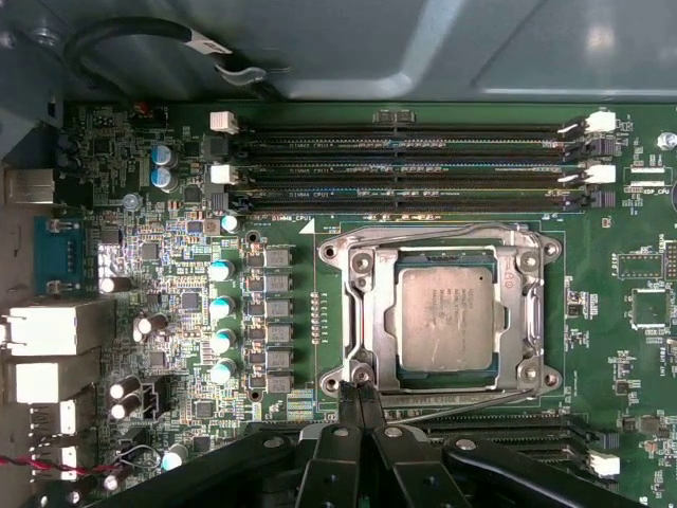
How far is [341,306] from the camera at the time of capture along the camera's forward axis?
0.180m

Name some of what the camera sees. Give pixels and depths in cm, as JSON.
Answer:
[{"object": "green motherboard", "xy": [160, 139], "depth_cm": 17.7}]

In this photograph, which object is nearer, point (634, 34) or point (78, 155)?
point (634, 34)

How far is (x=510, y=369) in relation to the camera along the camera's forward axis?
0.573 feet

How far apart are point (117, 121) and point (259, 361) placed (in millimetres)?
118

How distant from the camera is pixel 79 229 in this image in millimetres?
175

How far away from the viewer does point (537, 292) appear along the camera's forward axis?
17.5cm

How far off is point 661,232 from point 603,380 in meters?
0.070

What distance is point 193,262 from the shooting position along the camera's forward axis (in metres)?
0.178

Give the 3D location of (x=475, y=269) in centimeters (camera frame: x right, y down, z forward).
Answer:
(5.7, 0.3, 17.3)

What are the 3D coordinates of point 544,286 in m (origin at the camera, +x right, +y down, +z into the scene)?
(0.091, 0.011, 0.182)

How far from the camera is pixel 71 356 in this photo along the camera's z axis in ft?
0.515

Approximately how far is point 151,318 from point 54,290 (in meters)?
0.041

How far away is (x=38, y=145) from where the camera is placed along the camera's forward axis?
0.161 meters

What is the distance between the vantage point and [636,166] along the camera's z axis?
0.598 ft

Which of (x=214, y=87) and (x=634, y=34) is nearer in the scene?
(x=634, y=34)

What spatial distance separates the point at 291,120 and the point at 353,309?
85 mm
